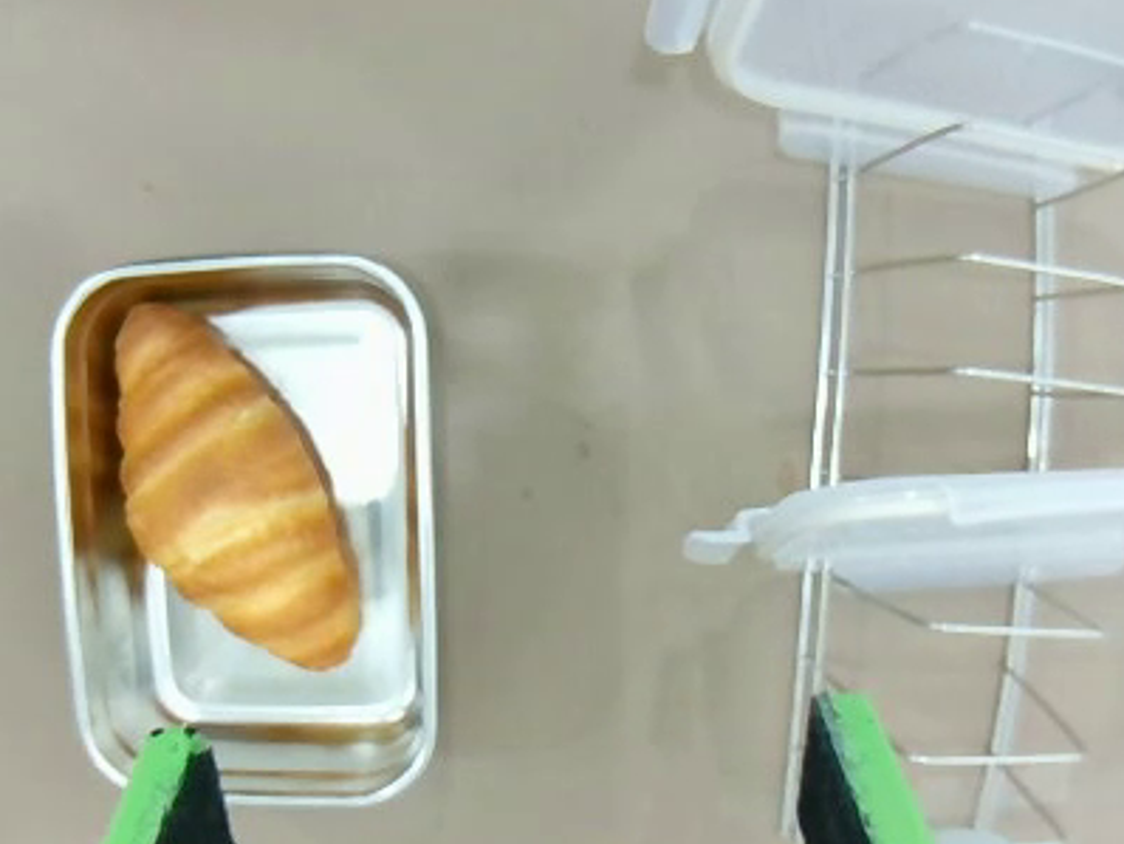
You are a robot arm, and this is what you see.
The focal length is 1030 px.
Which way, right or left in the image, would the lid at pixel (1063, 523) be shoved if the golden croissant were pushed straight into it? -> right
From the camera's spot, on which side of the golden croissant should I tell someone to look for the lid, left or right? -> right
